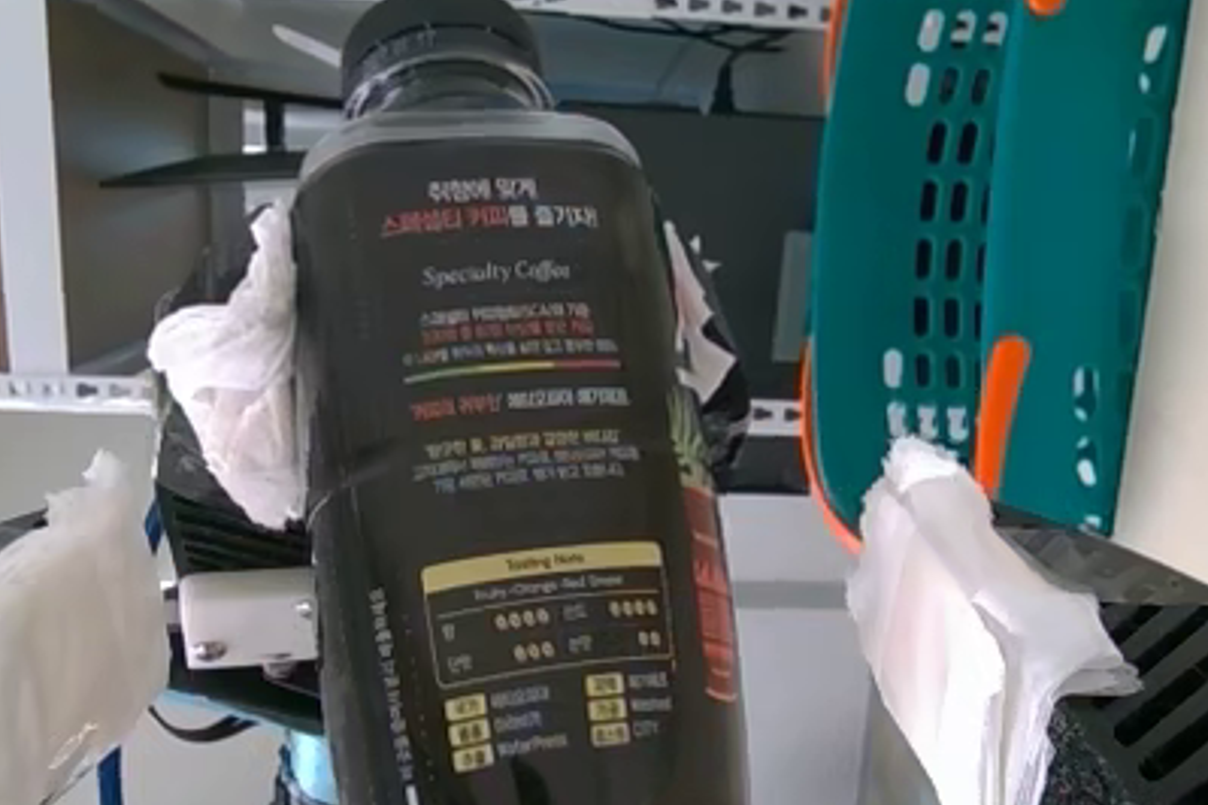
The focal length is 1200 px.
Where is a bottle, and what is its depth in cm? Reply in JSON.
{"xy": [516, 537], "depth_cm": 17.0}
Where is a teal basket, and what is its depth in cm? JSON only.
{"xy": [967, 186], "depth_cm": 70.0}
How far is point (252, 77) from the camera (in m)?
1.458
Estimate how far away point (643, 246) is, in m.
0.197
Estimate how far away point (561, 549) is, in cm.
17.1
